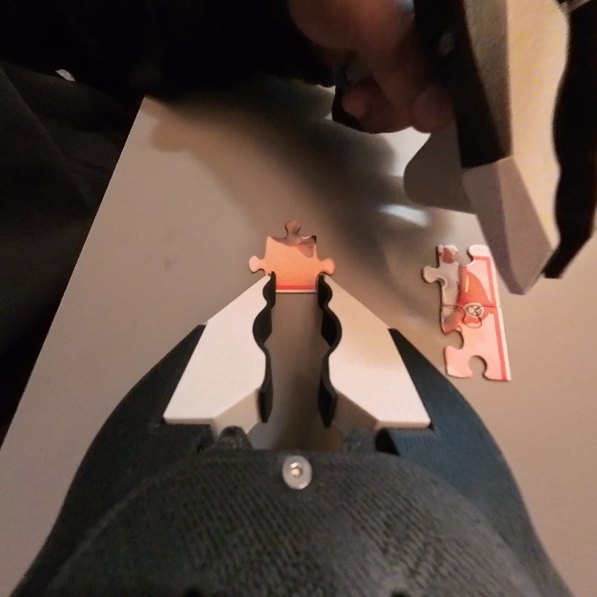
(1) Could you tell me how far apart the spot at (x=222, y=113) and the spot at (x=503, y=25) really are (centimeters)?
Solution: 18.5
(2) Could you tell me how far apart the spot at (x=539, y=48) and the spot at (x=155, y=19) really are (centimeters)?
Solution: 21.1
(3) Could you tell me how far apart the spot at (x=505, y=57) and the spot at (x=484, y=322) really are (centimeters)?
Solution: 12.2
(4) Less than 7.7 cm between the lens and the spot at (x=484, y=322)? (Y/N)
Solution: N
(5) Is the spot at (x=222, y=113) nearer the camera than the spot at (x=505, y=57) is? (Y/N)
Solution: N
